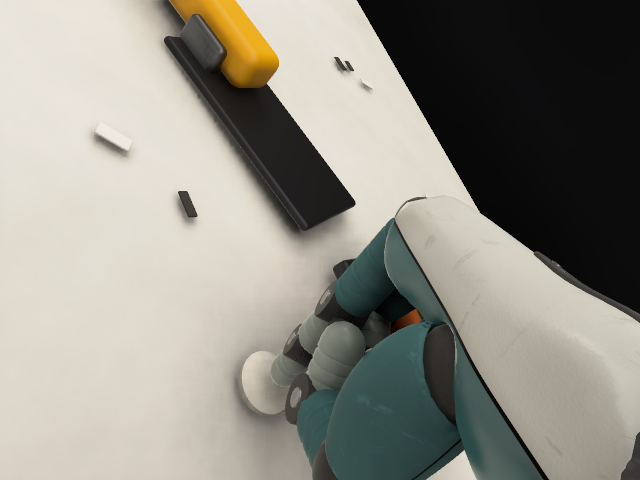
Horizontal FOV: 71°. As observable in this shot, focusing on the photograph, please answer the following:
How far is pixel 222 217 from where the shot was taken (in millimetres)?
239

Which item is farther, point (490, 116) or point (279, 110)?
point (490, 116)

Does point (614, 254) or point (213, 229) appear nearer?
point (213, 229)

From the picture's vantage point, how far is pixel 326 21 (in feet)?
1.674

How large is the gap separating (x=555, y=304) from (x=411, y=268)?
41 millimetres

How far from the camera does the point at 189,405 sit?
175mm

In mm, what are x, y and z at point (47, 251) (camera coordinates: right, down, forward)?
(-102, 4, 167)

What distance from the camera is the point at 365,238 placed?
332 mm

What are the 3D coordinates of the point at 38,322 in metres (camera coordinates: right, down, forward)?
(-0.096, 0.028, 0.153)

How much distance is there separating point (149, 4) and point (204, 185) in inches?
5.51

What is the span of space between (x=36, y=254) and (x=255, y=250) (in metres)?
0.106

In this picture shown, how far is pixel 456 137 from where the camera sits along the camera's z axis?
0.856 meters

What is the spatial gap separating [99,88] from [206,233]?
0.090 metres

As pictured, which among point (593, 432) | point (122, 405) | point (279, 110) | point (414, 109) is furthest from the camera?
point (414, 109)

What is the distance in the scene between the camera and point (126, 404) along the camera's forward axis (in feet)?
0.523

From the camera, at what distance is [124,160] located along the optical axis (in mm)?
213

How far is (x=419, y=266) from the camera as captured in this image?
11.5 cm

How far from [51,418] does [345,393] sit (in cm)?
9.9

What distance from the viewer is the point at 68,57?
220mm

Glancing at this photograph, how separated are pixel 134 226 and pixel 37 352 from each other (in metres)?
0.067

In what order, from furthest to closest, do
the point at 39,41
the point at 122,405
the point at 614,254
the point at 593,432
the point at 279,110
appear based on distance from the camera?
the point at 614,254 > the point at 279,110 > the point at 39,41 > the point at 122,405 > the point at 593,432

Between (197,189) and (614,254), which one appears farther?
(614,254)

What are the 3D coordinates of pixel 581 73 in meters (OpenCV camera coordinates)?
(0.423, -0.269, 0.723)
